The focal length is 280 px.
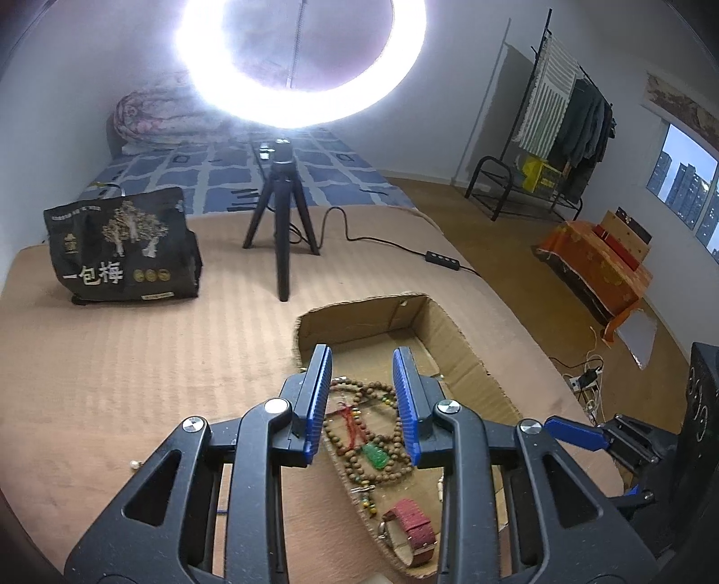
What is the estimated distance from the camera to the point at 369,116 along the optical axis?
1.482 metres

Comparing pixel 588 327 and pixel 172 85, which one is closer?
pixel 172 85

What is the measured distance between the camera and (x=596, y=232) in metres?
1.323

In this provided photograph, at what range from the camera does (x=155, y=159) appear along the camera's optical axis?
668 mm

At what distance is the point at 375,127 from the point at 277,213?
5.009 feet

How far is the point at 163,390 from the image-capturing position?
218 mm

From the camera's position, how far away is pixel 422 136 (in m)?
1.701

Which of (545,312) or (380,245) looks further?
(545,312)

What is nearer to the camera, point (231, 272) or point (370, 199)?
point (231, 272)

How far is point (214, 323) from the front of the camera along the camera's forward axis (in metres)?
0.301

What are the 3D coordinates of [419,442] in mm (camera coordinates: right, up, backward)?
(17, -45, -68)

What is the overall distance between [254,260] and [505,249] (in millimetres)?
1436

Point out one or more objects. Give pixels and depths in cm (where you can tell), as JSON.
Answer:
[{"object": "small pearl stud", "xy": [133, 466]}, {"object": "red watch strap", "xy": [411, 526]}, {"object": "black printed bag", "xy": [119, 249]}, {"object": "pendant", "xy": [375, 455], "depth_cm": 21.9}]

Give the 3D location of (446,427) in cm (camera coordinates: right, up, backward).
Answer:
(2.5, -4.3, -7.1)

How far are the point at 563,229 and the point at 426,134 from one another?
43.67 inches

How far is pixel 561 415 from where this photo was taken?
0.965 feet

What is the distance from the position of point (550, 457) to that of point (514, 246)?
5.662ft

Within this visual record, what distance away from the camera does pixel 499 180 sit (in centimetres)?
168.1
